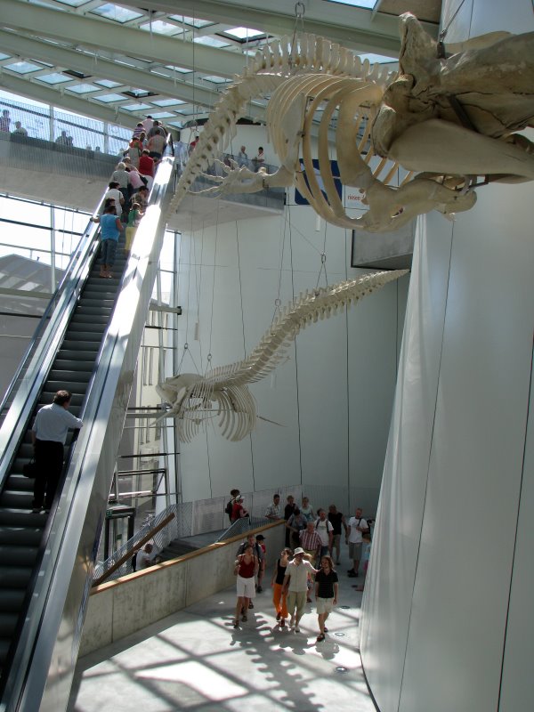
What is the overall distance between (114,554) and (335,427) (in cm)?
864

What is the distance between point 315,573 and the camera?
33.3 feet

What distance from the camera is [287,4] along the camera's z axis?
12.3 m

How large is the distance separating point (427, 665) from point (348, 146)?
467cm

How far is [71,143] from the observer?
17.2 m

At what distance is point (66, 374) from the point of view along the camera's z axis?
27.4ft

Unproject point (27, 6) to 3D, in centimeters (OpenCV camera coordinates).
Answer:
(-524, -764, 1491)

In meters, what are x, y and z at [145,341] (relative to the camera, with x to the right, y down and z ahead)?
(-4.07, -0.49, 22.86)

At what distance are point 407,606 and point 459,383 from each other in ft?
8.10

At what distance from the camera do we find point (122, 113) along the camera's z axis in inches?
873

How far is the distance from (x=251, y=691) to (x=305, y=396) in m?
11.8

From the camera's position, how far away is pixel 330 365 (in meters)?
19.5

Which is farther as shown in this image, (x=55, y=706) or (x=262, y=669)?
(x=262, y=669)

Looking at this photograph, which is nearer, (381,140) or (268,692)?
(381,140)

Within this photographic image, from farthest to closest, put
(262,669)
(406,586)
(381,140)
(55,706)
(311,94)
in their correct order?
(262,669) > (406,586) > (311,94) > (55,706) > (381,140)

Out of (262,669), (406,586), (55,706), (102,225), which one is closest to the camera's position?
(55,706)

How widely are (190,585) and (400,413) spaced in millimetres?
4987

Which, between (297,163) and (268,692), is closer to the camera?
(297,163)

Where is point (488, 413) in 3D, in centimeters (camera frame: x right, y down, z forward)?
(184, 48, 567)

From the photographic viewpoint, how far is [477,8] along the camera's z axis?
6.95 m

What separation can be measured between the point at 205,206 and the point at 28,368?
37.4 feet

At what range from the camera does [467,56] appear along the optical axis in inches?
127

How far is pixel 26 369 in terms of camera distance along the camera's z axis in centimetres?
807
